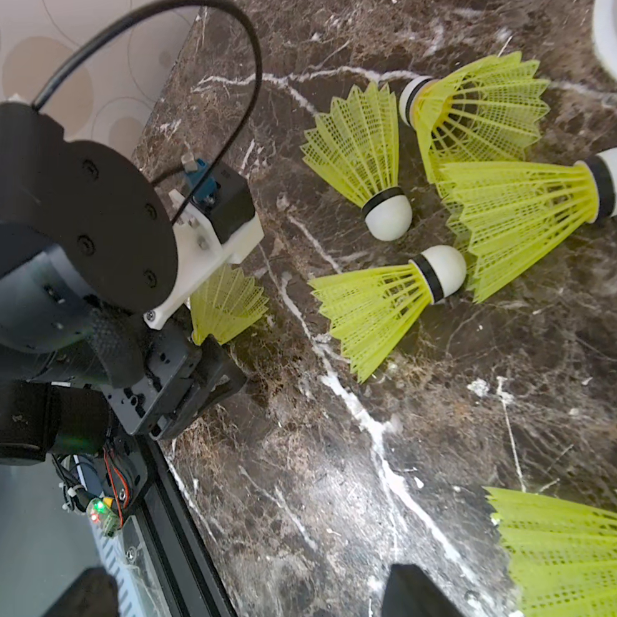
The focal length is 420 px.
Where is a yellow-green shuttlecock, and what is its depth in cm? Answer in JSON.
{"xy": [371, 301], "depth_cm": 22.3}
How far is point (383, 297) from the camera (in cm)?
22.5
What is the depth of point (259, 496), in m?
0.305
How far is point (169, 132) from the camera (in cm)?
49.0
